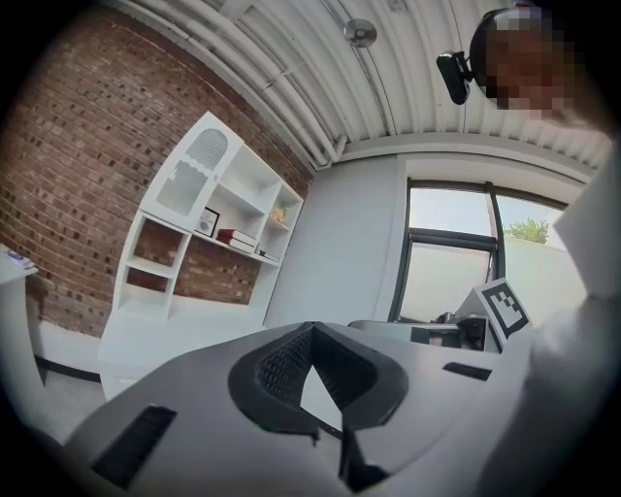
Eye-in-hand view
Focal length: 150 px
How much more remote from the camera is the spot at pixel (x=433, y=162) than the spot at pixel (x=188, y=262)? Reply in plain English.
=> The depth of the spot at pixel (x=433, y=162) exceeds that of the spot at pixel (x=188, y=262) by 9.3 inches.
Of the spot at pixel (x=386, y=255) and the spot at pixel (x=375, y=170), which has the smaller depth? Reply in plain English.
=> Of the spot at pixel (x=386, y=255) and the spot at pixel (x=375, y=170), the lower depth value goes to the spot at pixel (x=386, y=255).
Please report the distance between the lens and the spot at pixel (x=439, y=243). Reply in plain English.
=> The estimated depth of the spot at pixel (x=439, y=243) from the camera is 44.6 inches.
